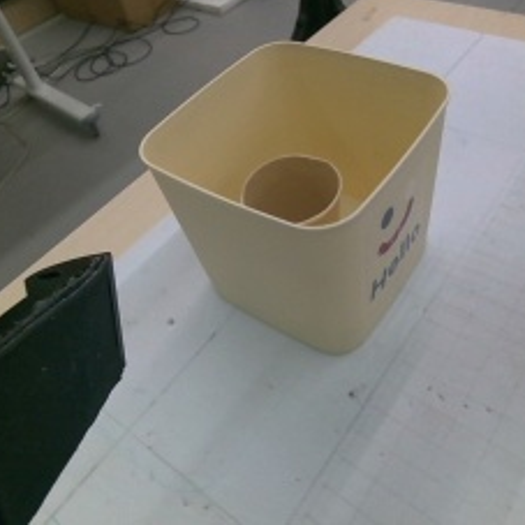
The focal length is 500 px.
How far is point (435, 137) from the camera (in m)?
0.312
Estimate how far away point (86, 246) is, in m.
0.480
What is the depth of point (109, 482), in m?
0.321
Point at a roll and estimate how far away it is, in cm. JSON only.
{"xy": [292, 188], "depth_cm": 39.1}
